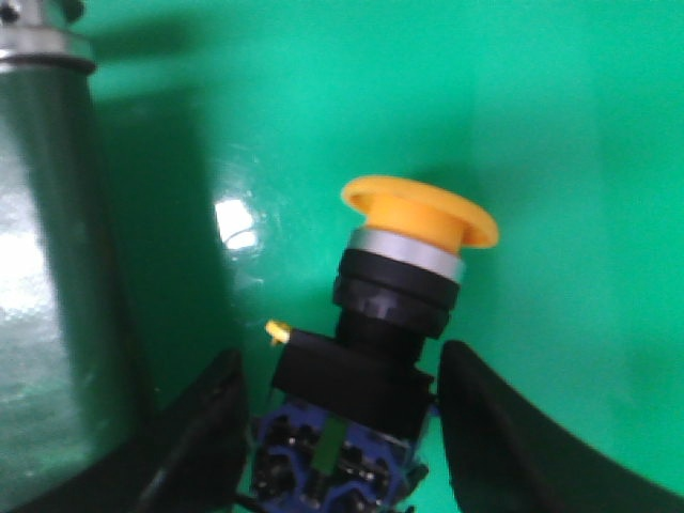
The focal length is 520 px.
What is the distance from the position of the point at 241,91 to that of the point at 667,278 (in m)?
0.156

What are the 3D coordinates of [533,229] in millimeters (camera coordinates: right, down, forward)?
(65, -5, 177)

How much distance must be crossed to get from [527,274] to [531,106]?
2.18 inches

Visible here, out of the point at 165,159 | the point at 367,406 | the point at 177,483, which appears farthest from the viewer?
the point at 165,159

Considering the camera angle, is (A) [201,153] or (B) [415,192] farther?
(A) [201,153]

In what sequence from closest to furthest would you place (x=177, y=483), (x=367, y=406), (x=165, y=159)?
(x=177, y=483) → (x=367, y=406) → (x=165, y=159)

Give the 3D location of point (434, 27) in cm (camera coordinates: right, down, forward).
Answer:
(3.1, -7.0, 17.0)

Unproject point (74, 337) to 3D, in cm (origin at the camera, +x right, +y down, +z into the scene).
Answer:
(-5.1, 1.8, 10.3)

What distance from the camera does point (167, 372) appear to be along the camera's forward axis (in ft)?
0.561

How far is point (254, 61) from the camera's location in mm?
166

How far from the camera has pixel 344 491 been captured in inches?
4.02

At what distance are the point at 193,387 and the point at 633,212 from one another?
155mm

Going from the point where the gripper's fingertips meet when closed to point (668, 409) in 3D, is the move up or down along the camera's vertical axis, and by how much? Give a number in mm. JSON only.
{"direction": "down", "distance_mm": 26}

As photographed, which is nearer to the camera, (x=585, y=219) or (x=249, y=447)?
(x=249, y=447)

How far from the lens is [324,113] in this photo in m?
0.169

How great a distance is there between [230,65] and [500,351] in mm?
129

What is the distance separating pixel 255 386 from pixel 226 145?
7.9 cm

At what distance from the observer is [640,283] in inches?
7.12

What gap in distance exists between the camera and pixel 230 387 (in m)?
0.097

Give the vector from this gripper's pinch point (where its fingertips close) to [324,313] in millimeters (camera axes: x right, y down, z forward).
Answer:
(-8, -9, 57)

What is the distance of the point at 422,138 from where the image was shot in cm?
17.2

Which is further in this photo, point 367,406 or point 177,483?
point 367,406

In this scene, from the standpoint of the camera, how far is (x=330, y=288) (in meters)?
0.173

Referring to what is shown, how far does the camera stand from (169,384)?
17.1 cm

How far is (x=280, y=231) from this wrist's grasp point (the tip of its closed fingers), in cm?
6.9

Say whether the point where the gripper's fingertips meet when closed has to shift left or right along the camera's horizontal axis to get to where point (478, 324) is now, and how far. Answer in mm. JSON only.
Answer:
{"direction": "right", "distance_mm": 44}

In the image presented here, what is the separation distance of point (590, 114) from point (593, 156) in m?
0.014
